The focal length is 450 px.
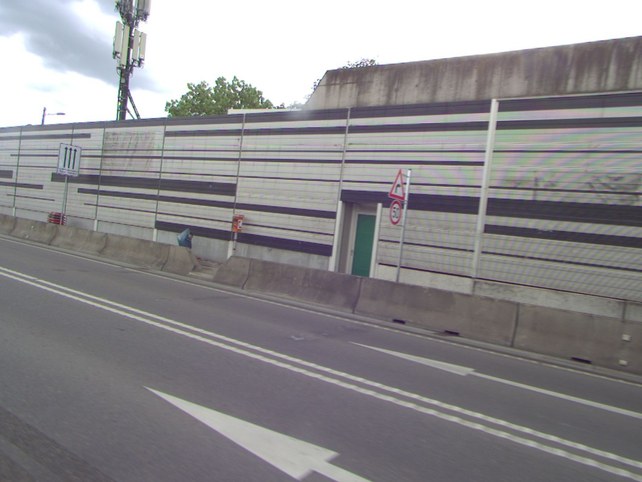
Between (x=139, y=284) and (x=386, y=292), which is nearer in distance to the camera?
(x=386, y=292)

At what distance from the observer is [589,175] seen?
29.5 ft

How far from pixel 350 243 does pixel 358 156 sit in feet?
7.96

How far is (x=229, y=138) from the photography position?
15.0 meters

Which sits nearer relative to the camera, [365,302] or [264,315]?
[264,315]

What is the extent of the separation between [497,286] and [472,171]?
2619mm

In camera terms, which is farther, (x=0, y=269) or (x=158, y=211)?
(x=158, y=211)

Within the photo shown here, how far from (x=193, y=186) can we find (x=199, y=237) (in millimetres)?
1746

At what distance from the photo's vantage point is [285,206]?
1345 centimetres

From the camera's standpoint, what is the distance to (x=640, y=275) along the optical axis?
8.42 m

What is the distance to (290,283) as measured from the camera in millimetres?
11550

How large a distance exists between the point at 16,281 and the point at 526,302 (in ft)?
34.7

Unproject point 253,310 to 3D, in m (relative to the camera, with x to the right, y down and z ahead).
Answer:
(-1.38, 1.36, 9.21)

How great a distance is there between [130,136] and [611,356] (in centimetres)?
1744

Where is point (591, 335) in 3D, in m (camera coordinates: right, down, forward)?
(4.82, 1.61, 7.65)

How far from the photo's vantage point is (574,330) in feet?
25.6

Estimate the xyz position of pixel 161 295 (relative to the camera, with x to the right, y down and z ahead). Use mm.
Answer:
(-3372, 1120, 9646)

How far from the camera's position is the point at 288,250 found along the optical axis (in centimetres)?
1339

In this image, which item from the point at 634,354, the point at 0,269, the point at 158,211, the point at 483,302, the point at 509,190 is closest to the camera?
the point at 634,354

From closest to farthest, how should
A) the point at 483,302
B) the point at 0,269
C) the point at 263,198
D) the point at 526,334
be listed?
the point at 526,334 → the point at 483,302 → the point at 0,269 → the point at 263,198

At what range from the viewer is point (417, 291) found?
961cm

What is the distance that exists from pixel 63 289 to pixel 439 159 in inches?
338

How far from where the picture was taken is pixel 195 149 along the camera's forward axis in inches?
626
